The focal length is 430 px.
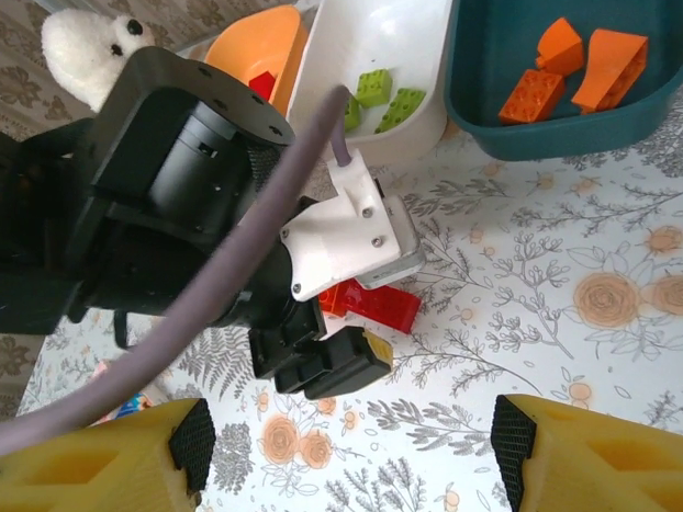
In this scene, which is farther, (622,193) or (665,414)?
(622,193)

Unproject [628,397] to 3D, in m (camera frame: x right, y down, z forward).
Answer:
(0.182, 0.090, 0.267)

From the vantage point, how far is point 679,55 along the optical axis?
0.29 m

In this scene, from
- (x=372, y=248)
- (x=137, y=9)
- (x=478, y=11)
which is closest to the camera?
(x=372, y=248)

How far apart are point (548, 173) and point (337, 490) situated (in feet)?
1.01

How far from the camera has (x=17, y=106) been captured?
0.71m

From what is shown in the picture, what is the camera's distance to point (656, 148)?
307 mm

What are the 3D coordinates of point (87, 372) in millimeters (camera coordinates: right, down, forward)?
(-346, 158, 584)

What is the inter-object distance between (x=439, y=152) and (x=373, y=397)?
23.1 cm

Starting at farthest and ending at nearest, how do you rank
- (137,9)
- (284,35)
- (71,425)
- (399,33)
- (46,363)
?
(137,9) → (46,363) → (284,35) → (399,33) → (71,425)

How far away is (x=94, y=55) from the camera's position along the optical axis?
488 mm

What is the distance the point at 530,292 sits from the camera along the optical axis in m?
0.32

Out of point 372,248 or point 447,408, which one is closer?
point 372,248

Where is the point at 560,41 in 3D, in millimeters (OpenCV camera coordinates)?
(177, -174, 338)

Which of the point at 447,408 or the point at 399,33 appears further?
the point at 399,33

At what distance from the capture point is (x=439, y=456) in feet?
1.03

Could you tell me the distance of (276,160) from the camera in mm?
177

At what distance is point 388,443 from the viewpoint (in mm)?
337

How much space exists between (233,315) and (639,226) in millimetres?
281

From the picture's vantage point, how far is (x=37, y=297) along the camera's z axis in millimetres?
163

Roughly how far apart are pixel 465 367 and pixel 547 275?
9.3 cm

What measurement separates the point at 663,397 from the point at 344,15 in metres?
0.48
